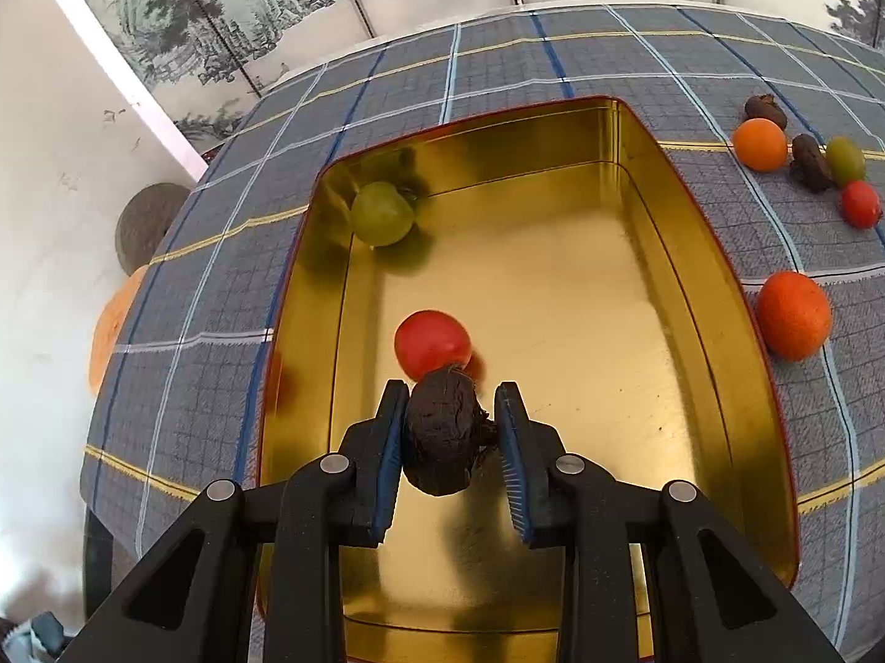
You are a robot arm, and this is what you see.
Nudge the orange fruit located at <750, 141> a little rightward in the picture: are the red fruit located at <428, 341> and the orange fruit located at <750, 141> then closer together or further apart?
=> Further apart
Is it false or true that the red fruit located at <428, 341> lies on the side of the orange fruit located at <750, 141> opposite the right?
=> True
